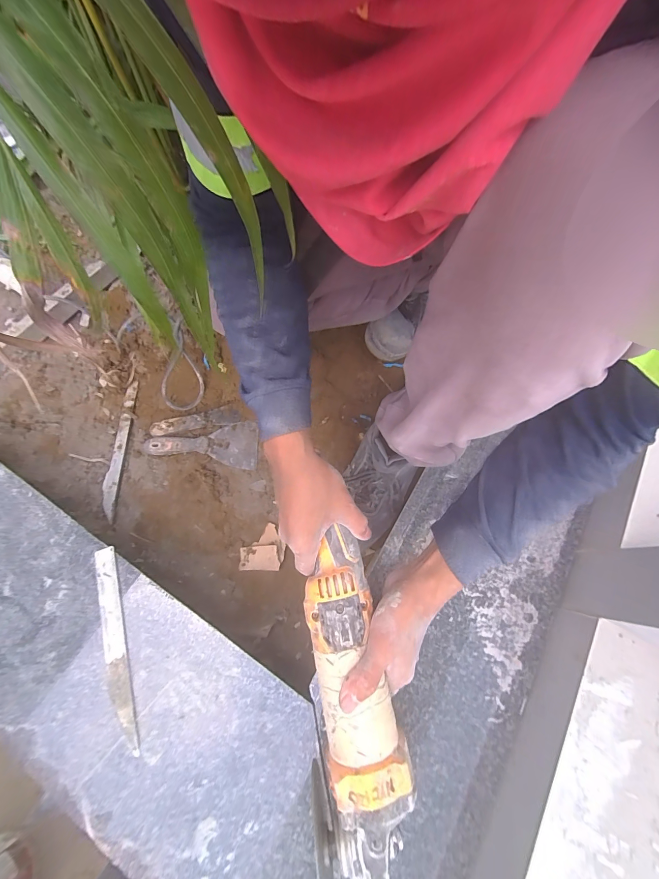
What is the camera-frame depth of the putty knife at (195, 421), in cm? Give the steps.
Edges: (149, 434), (240, 414)
Physical span parallel to the image plane: about 17.9 cm
Apparent span = sqrt((240 - 149)^2 + (434 - 414)^2) = 93 px
Focal length: about 320 px
Depth = focal length * physical span / apparent span = 320 * 17.9 / 93 = 61.6 cm
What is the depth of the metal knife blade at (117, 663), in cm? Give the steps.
Edges: (108, 546), (134, 756)
Physical span parallel to the image plane: about 25.7 cm
Apparent span = sqrt((134 - 108)^2 + (756 - 546)^2) = 212 px
Depth = focal length * physical span / apparent span = 320 * 25.7 / 212 = 38.8 cm
